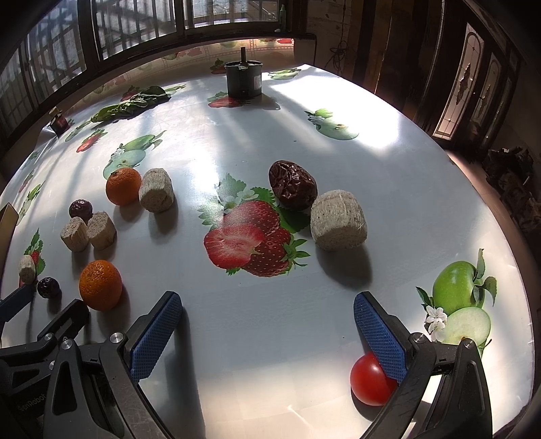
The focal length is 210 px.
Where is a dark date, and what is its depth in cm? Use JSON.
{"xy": [293, 186], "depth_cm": 13.1}
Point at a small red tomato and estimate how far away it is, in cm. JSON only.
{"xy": [372, 387], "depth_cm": 6.5}
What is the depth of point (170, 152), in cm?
19.5
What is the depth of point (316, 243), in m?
0.120
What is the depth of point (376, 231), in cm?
13.7
